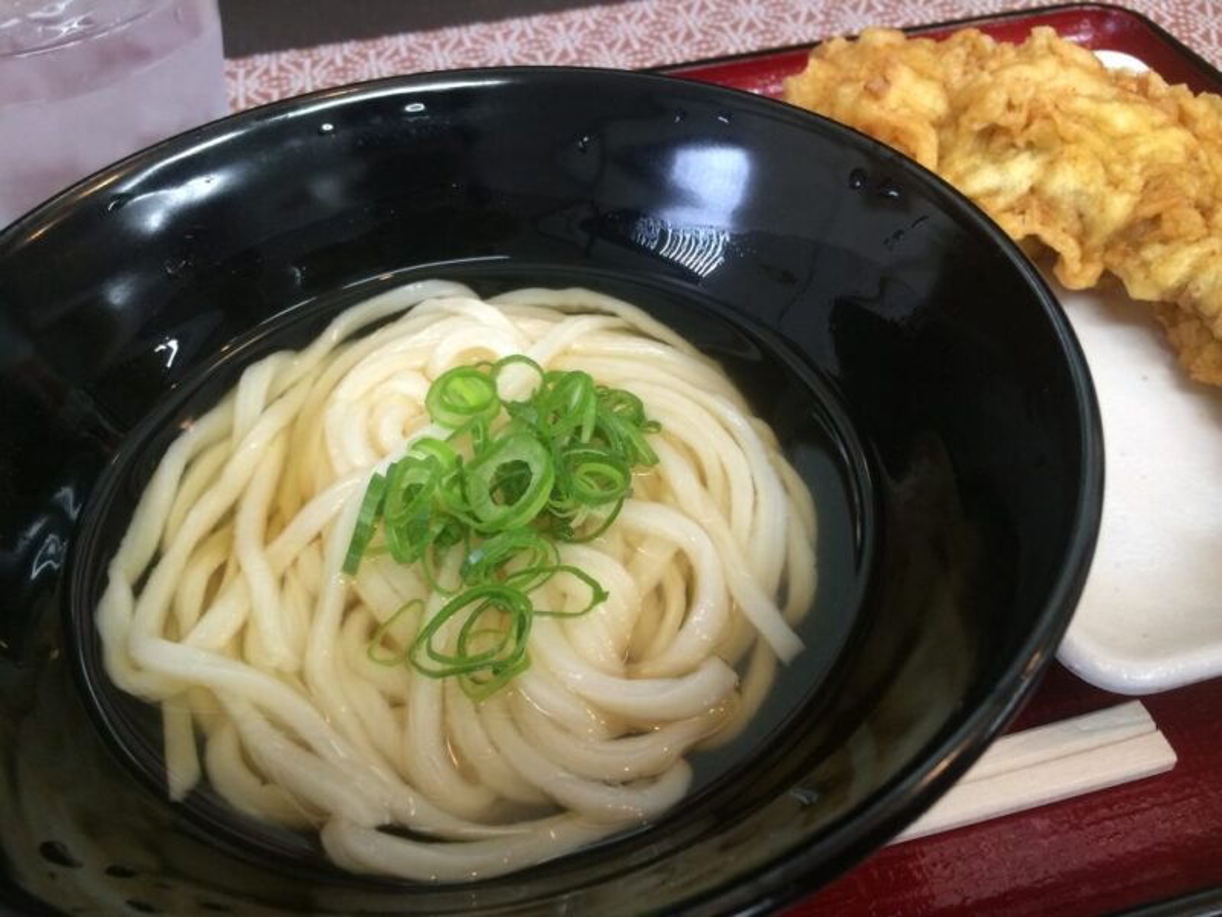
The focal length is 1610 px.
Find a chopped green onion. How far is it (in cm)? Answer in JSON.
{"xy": [500, 509], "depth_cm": 29.5}
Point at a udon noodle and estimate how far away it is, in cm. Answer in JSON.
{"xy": [397, 728], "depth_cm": 28.6}
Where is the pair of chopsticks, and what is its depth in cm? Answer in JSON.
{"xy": [1053, 767], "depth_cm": 29.4}
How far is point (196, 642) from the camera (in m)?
0.297
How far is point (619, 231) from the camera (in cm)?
35.6
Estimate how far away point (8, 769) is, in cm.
26.0
